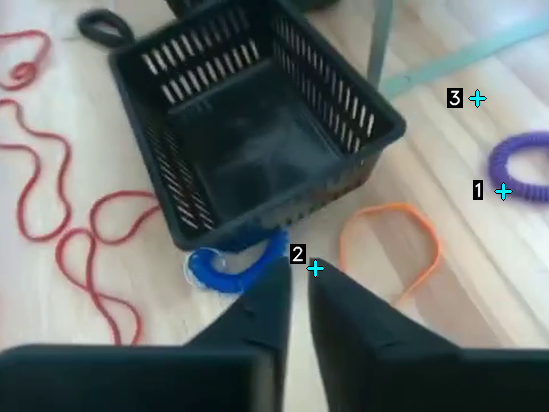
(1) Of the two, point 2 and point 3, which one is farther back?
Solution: point 3
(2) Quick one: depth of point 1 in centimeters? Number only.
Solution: 21.9
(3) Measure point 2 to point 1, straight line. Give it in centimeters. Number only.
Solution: 17.6
